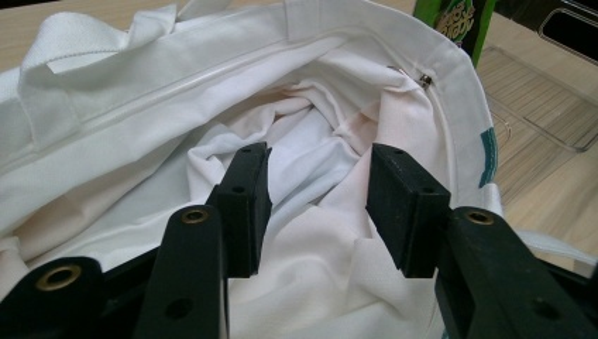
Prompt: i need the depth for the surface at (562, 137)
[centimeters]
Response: 31 centimeters

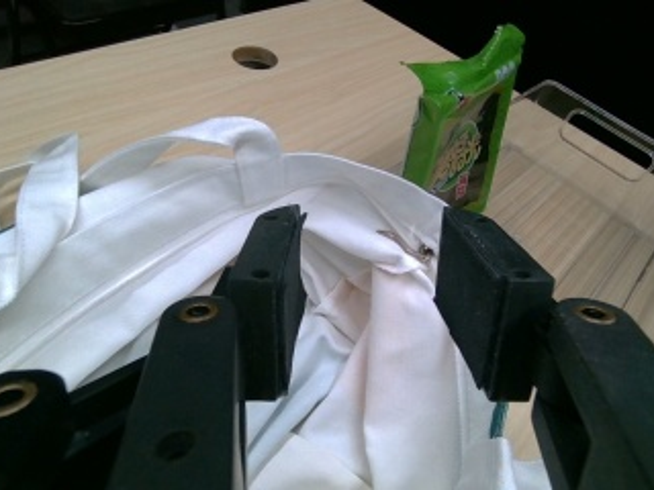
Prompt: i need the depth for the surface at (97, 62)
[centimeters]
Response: 43 centimeters

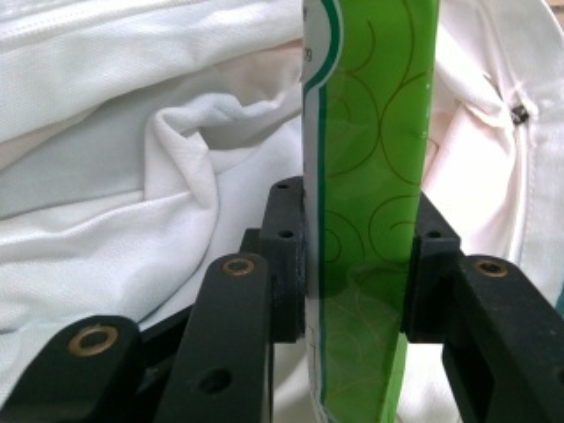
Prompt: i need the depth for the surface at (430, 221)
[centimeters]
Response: 9 centimeters

